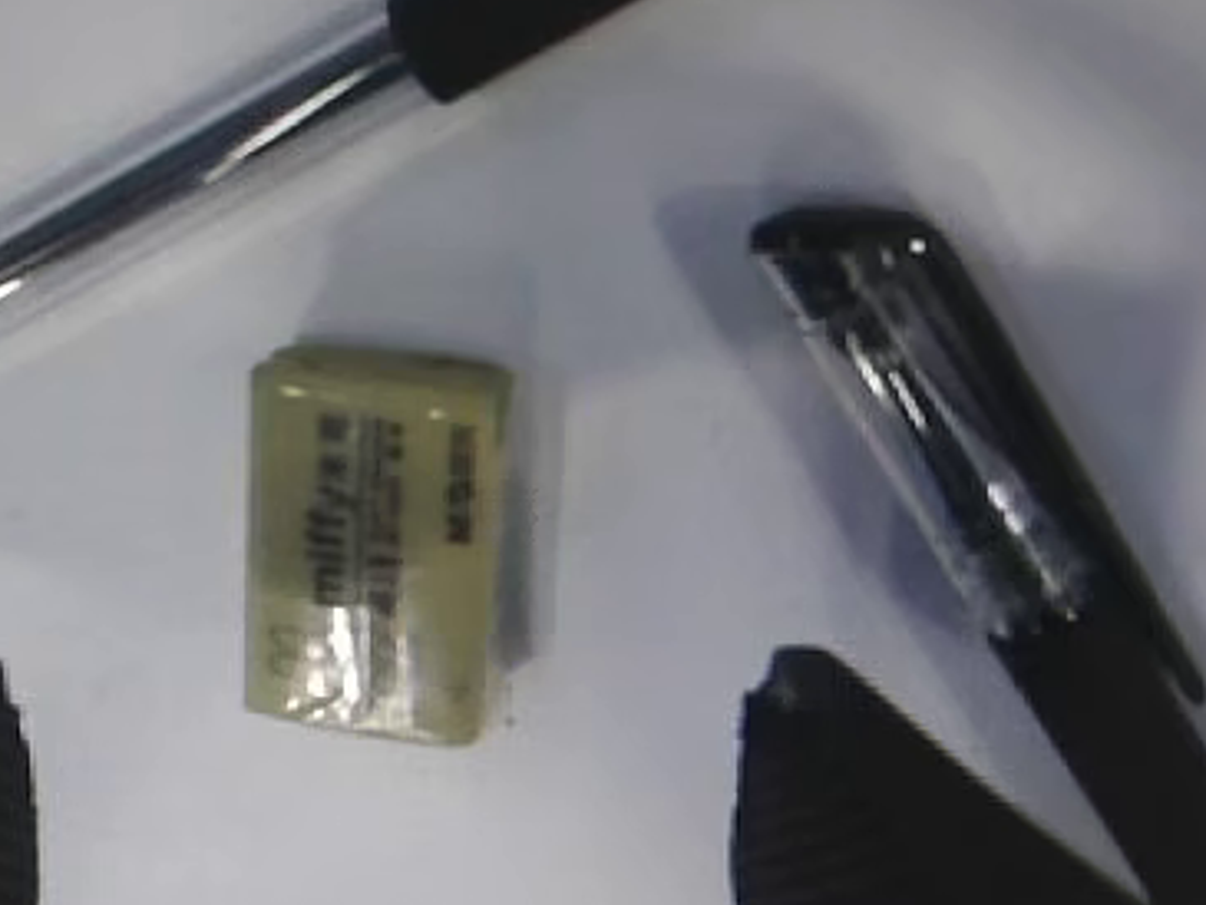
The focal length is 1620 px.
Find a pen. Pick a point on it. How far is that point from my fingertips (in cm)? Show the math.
Where the fingertips would meet: at (371, 700), depth ≈ 12.1 cm
Pen: at (903, 338), depth ≈ 12.8 cm
Ahead = object depth - fingertip depth = 12.8 - 12.1 = 0.7 cm
Right of the fingertips ≈ 4.2 cm
Down from the fingertips ≈ -2.7 cm
Distance = √(ahead² + right² + down²) = √(0.7² + 4.2² + (-2.7)²) = 5.0 cm
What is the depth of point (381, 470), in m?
0.137
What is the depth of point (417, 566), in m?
0.138
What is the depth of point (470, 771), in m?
0.154
